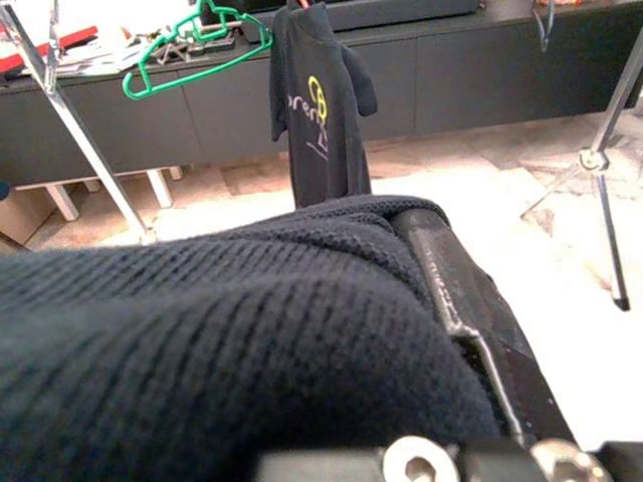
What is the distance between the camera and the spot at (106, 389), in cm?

6.8 centimeters.

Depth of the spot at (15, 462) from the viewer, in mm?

62 millimeters.

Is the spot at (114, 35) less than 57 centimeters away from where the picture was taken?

No.

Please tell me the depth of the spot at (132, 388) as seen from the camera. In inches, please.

2.7 inches.

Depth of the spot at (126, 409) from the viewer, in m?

0.067 meters.

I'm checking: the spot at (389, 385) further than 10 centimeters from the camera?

No.

